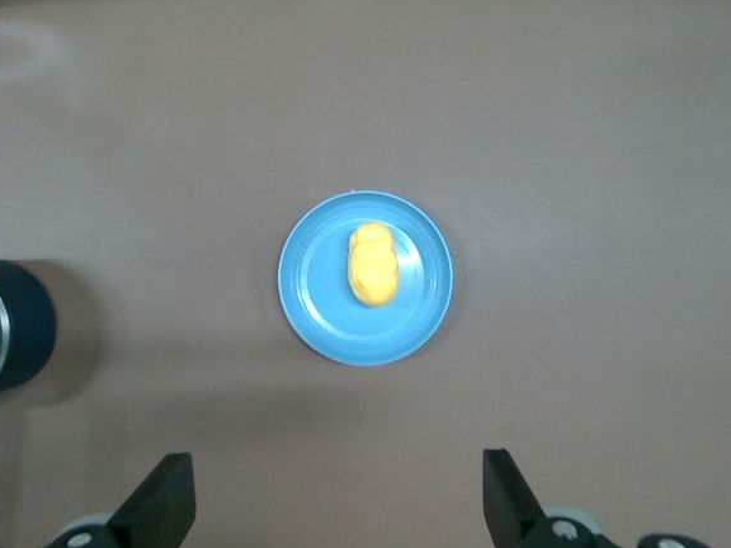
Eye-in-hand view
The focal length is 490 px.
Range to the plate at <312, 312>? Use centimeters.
About 56.7 centimeters

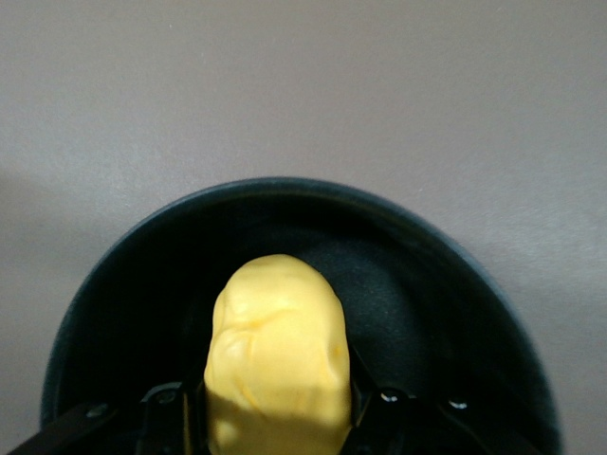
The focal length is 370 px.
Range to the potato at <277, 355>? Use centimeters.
About 12.2 centimeters

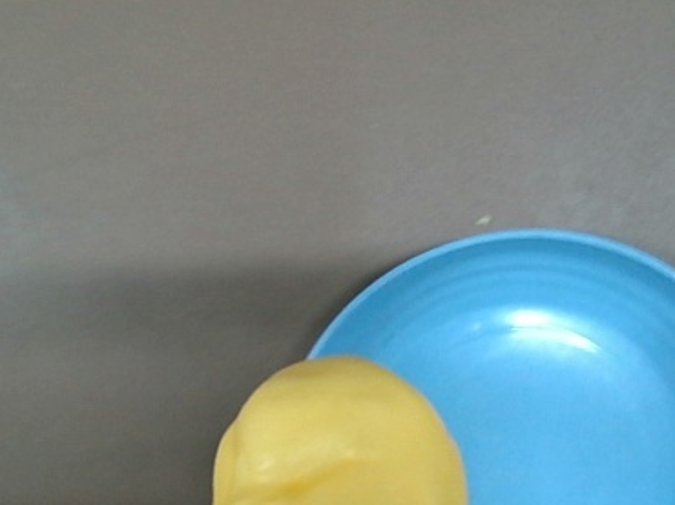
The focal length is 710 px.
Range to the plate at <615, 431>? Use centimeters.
About 26.8 centimeters

